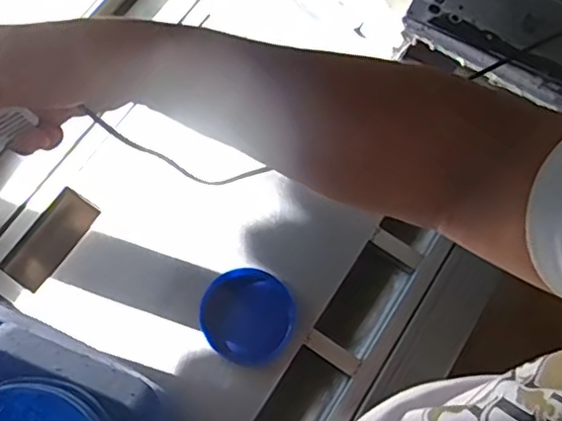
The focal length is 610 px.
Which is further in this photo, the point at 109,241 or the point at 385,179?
the point at 109,241

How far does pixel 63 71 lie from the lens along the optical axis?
1.209ft

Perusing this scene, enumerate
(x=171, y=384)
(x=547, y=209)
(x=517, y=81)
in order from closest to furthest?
1. (x=547, y=209)
2. (x=517, y=81)
3. (x=171, y=384)

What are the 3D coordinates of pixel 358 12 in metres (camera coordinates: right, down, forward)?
(0.127, -0.326, 1.006)

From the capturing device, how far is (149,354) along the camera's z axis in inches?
31.68

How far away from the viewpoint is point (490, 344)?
80.8cm

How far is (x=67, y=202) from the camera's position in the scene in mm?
849

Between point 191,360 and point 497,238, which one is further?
point 191,360

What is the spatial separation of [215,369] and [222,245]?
18.6 cm

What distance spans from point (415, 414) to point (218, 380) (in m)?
0.426

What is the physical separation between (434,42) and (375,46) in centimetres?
32.5

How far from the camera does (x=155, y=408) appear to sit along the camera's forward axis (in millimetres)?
425

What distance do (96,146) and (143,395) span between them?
48.8 centimetres

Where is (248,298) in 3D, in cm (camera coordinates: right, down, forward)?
(-4.4, 12.1, 82.6)

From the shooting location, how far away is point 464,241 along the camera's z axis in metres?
0.385

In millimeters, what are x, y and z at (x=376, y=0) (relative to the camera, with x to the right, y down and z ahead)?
(150, -332, 966)

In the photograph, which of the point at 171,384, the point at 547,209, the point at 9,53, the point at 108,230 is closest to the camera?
the point at 547,209

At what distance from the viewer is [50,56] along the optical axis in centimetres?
36.4

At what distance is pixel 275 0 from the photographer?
108.0 cm

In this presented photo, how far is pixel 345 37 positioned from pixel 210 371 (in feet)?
1.982

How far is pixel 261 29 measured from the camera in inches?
44.28

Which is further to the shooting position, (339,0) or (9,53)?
(339,0)

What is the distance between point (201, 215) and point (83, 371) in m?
0.485
